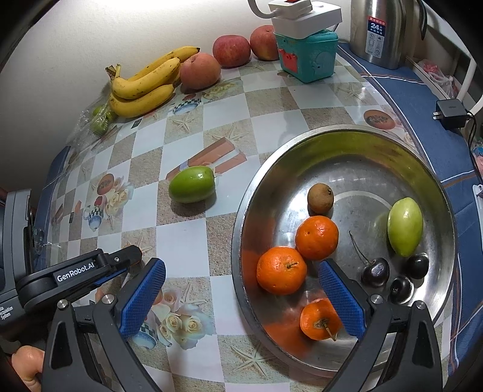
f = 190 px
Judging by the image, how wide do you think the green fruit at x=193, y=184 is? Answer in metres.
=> 0.036
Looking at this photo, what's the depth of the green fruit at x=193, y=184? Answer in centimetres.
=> 17.3
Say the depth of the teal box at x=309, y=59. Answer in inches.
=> 7.2
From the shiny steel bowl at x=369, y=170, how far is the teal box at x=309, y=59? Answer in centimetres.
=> 17.4
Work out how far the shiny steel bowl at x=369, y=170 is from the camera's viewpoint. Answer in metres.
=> 0.162
